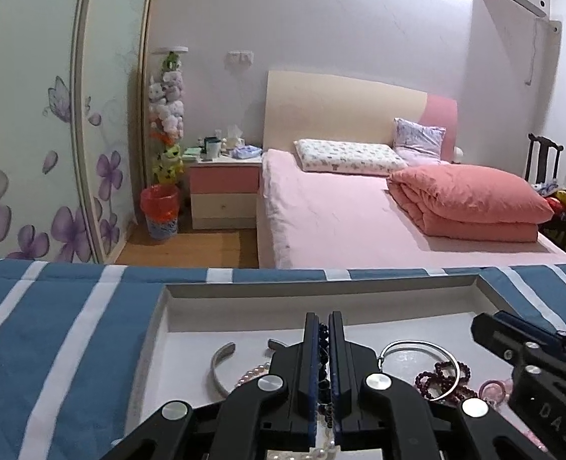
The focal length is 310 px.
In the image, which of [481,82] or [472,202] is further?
[481,82]

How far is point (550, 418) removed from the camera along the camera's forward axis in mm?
55

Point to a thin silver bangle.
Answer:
(420, 355)

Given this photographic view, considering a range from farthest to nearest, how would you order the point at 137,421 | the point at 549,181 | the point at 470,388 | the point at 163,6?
the point at 549,181, the point at 163,6, the point at 470,388, the point at 137,421

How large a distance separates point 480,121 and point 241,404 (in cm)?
283.3

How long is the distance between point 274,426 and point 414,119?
2353mm

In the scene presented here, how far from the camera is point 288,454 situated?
0.151 m

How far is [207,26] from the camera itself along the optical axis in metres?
1.715

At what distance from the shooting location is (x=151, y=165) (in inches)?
78.84

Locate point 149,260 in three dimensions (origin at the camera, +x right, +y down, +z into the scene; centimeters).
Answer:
(-76.1, 16.4, 163.7)

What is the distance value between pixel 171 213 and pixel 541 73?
3459 mm

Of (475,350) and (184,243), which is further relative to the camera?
(184,243)

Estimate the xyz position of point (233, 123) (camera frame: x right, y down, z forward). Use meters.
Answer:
(-0.353, -0.728, 2.029)

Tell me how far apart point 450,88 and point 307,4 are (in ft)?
4.196

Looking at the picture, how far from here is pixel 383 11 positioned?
1.740 meters

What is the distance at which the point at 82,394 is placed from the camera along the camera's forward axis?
175 mm

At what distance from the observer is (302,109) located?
6.461ft

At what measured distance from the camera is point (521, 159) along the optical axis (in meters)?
2.309
